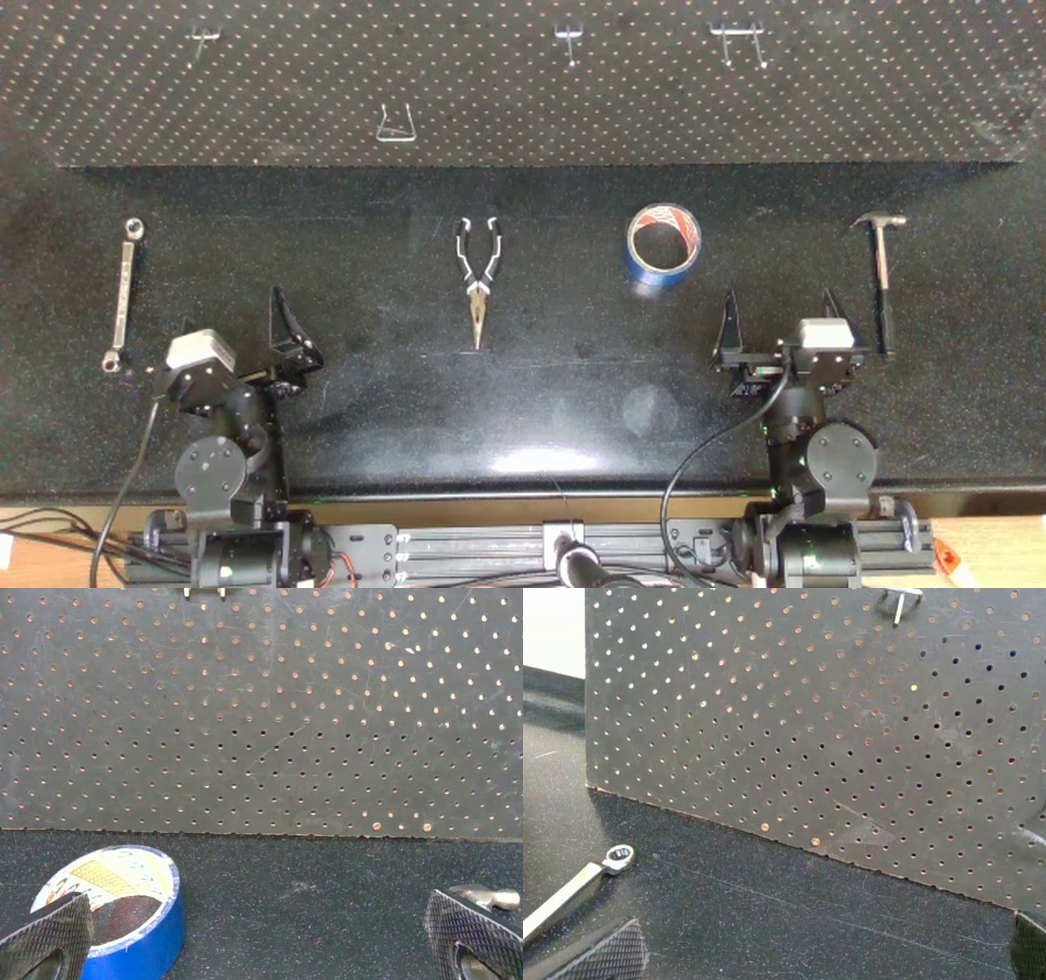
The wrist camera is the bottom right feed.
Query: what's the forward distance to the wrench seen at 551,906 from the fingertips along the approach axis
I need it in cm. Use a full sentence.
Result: In the pointing direction, the distance still to close between the jaws and the wrench seen at 551,906 is 11.5 cm.
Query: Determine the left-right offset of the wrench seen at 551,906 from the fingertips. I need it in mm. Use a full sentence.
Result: The TCP must translate sideways to align with the wrench seen at 551,906, by 192 mm left.
